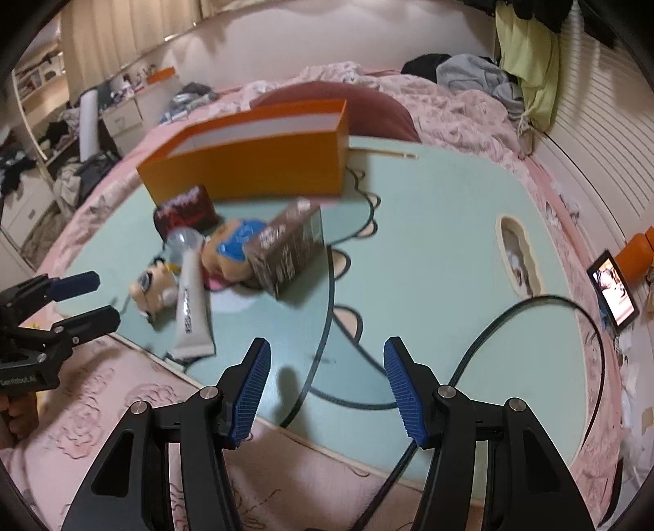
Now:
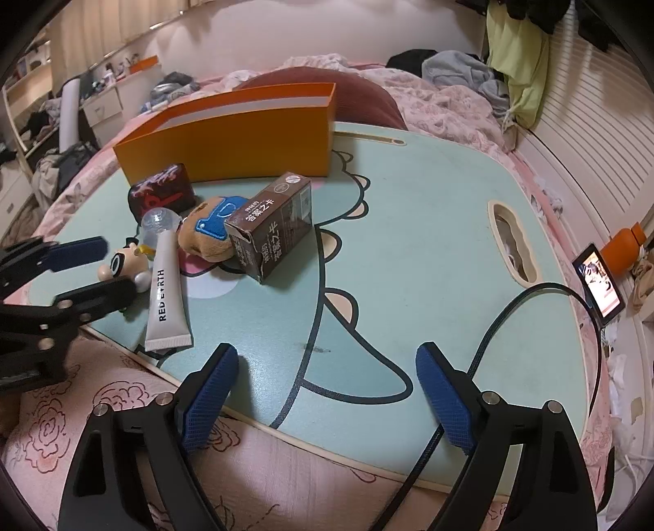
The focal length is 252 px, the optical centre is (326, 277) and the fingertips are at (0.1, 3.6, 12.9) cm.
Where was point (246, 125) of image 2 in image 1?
[261, 150]
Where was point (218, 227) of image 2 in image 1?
[237, 250]
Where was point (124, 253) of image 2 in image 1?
[152, 271]
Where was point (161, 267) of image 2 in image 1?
[186, 284]
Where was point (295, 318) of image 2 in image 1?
[305, 332]
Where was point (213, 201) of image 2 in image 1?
[232, 224]
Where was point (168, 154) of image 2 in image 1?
[188, 174]
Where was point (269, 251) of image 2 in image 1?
[283, 271]
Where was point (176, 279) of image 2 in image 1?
[201, 294]
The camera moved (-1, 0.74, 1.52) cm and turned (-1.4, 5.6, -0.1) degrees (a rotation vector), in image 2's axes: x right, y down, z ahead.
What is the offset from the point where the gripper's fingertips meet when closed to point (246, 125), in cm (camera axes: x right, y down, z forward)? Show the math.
Match in image 1: (261, 150)
Lens distortion: too large to triangulate
Depth by eye ≈ 17.0 cm
Right of the camera ≈ -6.6 cm
Down from the camera ≈ -12.4 cm
Offset = (right, down, depth) − fingertips = (-6.6, -12.4, 17.0) − (0.1, 3.6, 12.9) = (-6.7, -16.0, 4.1) cm
Between the fingers? no
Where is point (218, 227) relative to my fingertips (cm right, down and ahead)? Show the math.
Match in image 1: (237, 250)
Lens distortion: too large to triangulate
Depth by eye ≈ 13.3 cm
Right of the camera ≈ -6.2 cm
Down from the camera ≈ -2.9 cm
Offset = (right, down, depth) − fingertips = (-6.2, -2.9, 13.3) − (0.1, 3.6, 12.9) = (-6.3, -6.5, 0.4) cm
Between the fingers? no
